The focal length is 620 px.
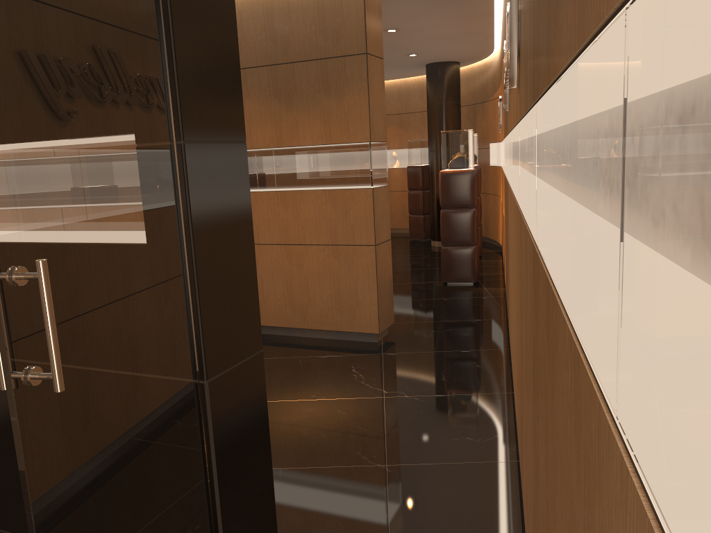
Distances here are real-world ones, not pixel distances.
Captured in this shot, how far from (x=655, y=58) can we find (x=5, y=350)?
4.67 feet

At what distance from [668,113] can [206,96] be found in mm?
2044

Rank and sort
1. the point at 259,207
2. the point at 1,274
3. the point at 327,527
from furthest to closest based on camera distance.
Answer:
the point at 259,207 → the point at 327,527 → the point at 1,274

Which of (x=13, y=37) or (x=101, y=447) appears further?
(x=101, y=447)

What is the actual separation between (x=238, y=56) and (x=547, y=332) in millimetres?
1684

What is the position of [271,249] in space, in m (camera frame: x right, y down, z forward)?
(-0.82, -0.17, 6.01)

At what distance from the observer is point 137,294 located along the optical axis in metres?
1.91

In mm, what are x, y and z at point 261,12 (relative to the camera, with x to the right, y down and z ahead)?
(-855, -2305, 5593)

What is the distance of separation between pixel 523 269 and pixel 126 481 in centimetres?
165

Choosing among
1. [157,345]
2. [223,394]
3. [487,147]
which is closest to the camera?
[157,345]

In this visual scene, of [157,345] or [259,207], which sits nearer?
[157,345]

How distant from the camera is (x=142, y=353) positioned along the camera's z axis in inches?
75.9

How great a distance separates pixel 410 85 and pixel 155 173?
1171cm

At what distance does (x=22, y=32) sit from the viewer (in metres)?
1.45

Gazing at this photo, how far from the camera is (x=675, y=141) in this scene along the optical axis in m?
0.41

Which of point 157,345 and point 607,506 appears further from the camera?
point 157,345

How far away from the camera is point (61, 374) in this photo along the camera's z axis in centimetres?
146

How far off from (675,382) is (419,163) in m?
12.0

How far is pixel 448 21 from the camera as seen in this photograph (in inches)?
297

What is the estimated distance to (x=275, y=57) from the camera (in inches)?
221

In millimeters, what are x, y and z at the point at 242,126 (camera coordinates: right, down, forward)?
(-452, -561, 2467)

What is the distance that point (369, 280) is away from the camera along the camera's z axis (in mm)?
5649

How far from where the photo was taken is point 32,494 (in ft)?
4.81
